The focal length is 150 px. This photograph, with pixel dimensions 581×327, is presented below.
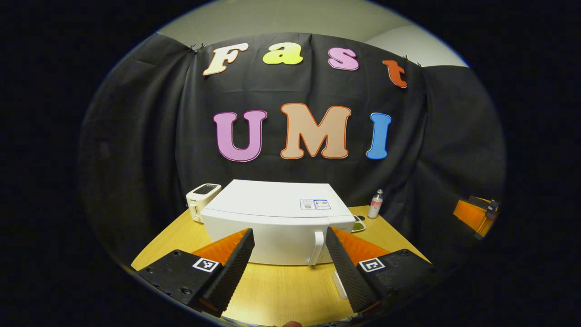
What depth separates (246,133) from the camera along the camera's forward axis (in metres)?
0.72

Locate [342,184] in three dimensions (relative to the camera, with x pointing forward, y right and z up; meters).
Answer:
(0.732, 0.276, -0.104)

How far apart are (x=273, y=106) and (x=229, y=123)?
0.26 meters

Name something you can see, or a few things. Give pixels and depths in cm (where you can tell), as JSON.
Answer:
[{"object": "vertical handle", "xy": [316, 247], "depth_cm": 30.1}, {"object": "white microwave", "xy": [277, 218], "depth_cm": 32.3}, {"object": "wooden table", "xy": [282, 291]}, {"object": "white toaster", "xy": [202, 200], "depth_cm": 55.3}]

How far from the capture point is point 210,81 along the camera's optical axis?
2.120 feet

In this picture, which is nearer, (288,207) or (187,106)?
(288,207)

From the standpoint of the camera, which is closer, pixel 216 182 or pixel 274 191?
pixel 274 191

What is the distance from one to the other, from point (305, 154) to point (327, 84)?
0.45m

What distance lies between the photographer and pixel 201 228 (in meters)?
0.53

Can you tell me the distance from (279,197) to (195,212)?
1.504 feet

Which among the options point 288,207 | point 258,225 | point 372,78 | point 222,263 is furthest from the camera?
point 372,78

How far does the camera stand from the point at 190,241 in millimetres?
421

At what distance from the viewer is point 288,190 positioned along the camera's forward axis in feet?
1.58

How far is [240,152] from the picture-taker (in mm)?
753

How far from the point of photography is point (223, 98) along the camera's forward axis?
0.67 m

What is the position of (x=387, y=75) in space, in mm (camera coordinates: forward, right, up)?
(564, 607, 647)

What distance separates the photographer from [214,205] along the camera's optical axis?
337 mm

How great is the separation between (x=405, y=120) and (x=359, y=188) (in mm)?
563
